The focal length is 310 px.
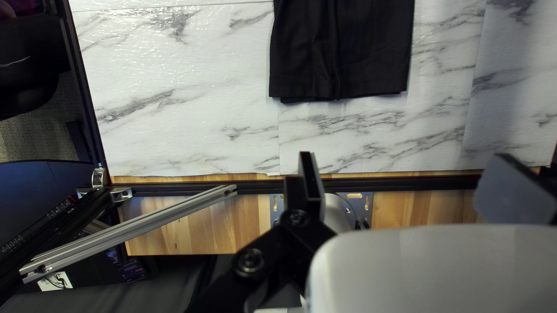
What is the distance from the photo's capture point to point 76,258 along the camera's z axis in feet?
1.273

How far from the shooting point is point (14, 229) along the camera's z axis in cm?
83.1

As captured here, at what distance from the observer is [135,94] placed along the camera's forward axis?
0.502 metres

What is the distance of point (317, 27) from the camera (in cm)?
44.8

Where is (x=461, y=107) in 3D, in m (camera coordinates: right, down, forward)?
(0.310, -0.083, 0.492)

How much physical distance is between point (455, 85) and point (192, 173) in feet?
1.501

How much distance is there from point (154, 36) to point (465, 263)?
506mm

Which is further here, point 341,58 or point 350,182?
point 350,182

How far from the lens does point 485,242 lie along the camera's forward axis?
0.075 m

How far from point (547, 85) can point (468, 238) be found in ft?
1.872

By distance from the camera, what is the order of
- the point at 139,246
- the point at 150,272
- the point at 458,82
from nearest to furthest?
the point at 458,82 < the point at 139,246 < the point at 150,272

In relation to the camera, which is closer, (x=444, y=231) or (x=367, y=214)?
(x=444, y=231)

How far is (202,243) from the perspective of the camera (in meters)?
0.601

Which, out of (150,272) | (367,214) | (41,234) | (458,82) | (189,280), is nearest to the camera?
(41,234)

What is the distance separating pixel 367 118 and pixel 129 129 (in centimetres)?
40.2

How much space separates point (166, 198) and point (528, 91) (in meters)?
0.630

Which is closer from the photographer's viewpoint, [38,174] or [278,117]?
[278,117]

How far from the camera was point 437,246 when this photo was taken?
0.074 m

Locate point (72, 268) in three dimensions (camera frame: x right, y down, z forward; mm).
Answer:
(-574, 322, 892)

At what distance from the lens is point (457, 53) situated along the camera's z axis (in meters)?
0.465

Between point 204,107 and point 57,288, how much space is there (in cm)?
89.6

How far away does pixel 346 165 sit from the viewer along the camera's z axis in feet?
1.746

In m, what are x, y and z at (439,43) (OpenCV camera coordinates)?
(0.256, -0.173, 0.462)
